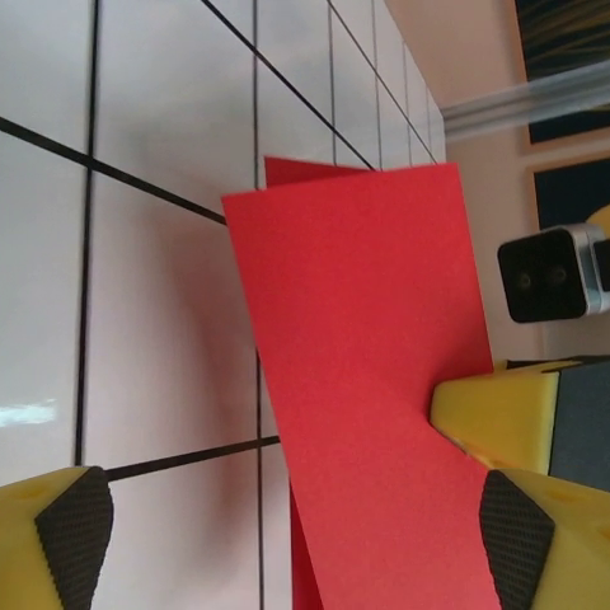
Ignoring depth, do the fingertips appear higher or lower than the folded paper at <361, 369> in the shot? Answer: lower
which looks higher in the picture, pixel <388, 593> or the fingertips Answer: the fingertips
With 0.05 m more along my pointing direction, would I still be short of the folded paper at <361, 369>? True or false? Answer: true
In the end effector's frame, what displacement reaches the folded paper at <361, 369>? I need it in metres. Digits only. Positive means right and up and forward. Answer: 0.022, -0.021, 0.073
